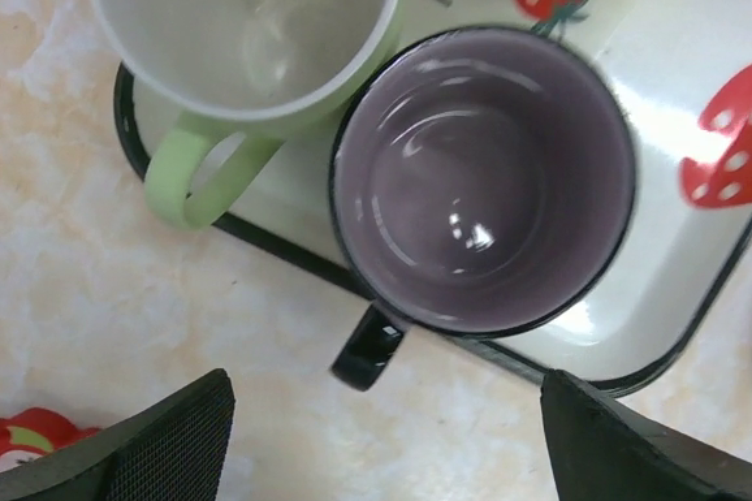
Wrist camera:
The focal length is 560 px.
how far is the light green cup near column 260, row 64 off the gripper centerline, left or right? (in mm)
54 millimetres to the left
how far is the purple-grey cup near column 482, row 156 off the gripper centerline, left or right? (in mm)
40 millimetres to the right
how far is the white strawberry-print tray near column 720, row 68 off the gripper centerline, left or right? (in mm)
140 millimetres to the right
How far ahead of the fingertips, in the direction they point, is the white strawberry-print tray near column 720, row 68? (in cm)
14.9 centimetres
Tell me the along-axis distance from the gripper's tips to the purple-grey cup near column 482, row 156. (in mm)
120 millimetres
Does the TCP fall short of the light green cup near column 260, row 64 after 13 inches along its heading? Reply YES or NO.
NO
